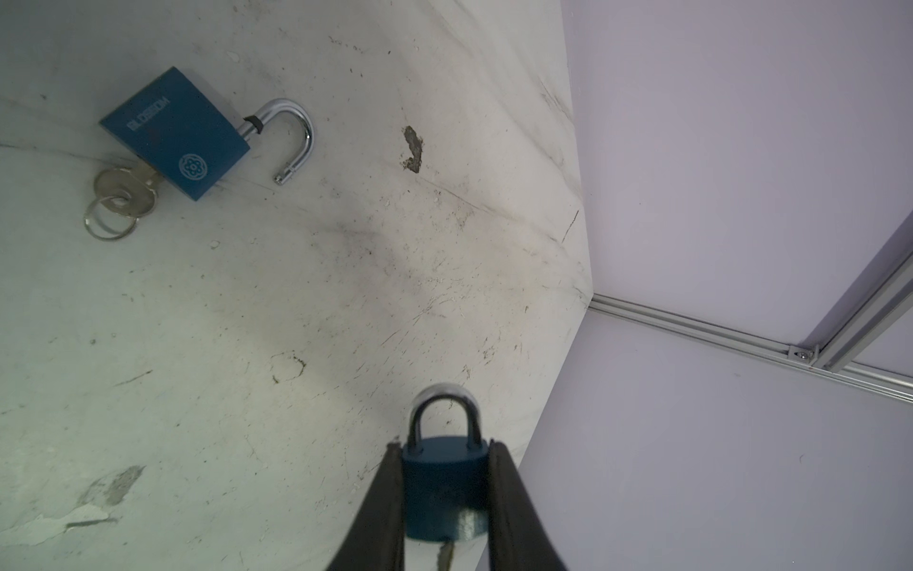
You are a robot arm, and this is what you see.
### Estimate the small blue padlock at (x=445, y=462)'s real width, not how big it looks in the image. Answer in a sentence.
I'd say 0.023 m.

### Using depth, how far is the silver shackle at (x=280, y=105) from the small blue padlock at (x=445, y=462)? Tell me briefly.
Around 0.178 m.

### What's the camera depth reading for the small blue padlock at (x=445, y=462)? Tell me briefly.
Somewhere near 0.086 m.

